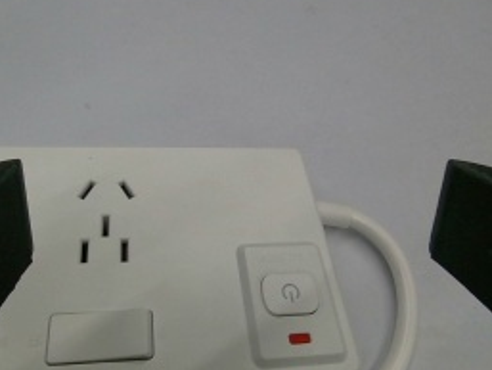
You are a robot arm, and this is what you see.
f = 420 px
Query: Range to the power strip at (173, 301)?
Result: Somewhere near 12.5 cm.
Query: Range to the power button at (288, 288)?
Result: Somewhere near 12.9 cm.
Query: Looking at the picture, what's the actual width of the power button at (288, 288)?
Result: About 1.7 cm across.
